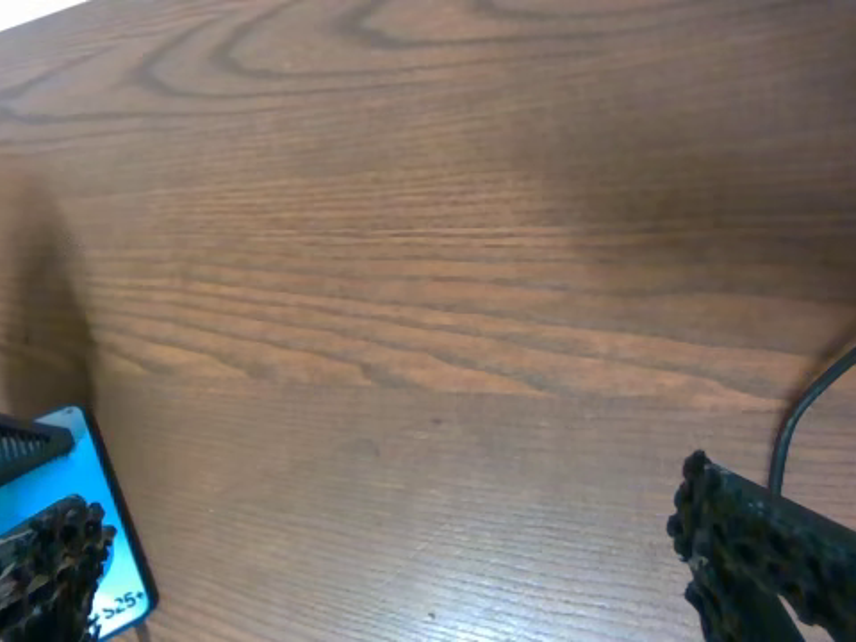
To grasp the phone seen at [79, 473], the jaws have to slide left.
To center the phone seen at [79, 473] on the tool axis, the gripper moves 19.2 cm left and 18.2 cm down.
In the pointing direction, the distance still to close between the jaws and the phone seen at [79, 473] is 23.2 cm.
